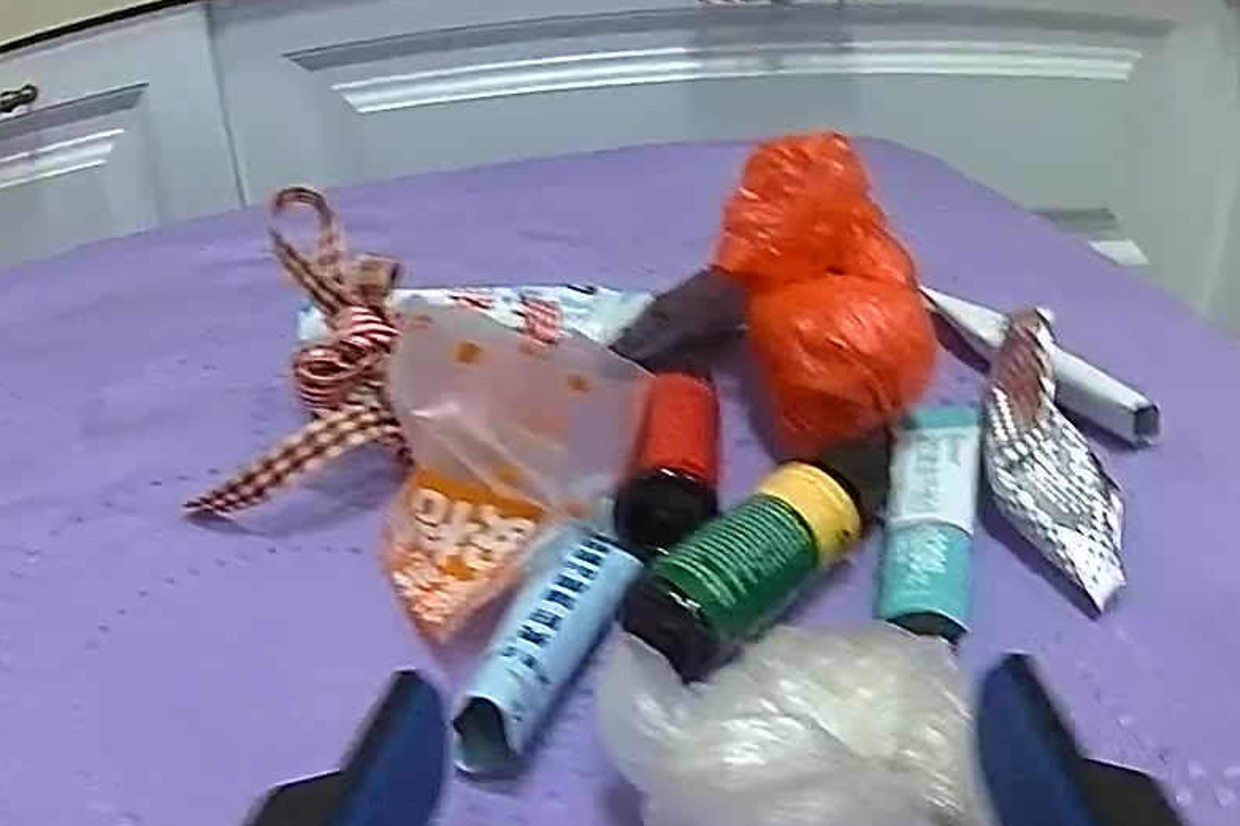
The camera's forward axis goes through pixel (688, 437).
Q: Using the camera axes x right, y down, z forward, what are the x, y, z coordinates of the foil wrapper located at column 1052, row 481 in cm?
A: (7.9, 0.9, 21.5)
